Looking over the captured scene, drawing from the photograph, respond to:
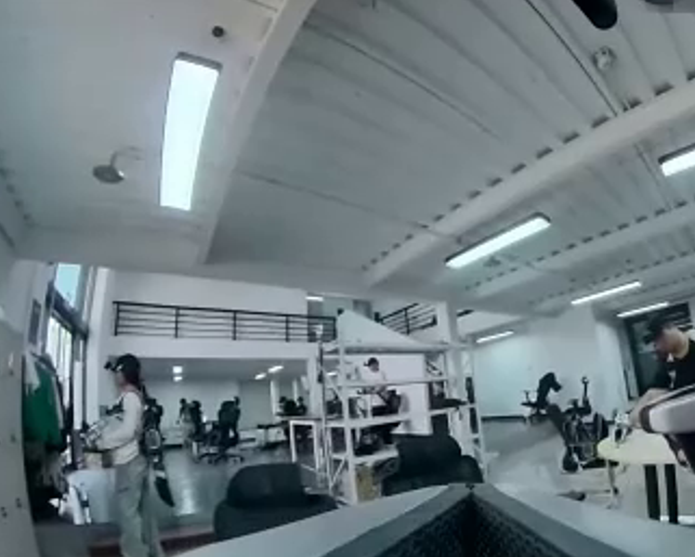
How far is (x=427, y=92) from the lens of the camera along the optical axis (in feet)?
5.686

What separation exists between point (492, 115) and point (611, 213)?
1.963 metres

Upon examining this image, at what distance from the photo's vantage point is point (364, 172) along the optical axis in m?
2.437

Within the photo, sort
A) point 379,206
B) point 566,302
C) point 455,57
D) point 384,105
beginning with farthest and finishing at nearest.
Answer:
1. point 566,302
2. point 379,206
3. point 384,105
4. point 455,57

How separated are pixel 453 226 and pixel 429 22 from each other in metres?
1.809

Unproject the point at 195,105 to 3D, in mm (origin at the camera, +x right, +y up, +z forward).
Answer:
(-701, 759, 1440)

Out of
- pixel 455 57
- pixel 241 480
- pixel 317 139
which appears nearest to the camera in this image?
pixel 241 480

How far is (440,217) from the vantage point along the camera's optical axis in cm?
299.2

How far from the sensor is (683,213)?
89.93 inches

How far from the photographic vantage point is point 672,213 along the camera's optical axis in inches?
93.98

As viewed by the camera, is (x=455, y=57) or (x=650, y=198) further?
(x=650, y=198)

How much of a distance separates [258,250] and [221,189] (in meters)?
1.315

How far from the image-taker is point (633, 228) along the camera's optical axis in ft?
9.045

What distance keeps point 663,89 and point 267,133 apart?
2.476m

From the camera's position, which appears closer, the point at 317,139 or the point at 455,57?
the point at 455,57

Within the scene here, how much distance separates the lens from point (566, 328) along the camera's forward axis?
3804mm

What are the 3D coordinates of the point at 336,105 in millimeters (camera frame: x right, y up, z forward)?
(-105, 1000, 1884)

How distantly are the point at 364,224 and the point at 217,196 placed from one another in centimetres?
130.3

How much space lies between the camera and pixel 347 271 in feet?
13.828

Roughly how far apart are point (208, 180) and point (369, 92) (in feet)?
4.439

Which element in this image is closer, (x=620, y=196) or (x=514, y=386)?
(x=620, y=196)

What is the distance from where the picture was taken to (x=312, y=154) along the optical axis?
90.21 inches

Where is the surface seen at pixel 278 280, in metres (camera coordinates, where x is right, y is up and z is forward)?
(-0.782, -0.018, 3.864)
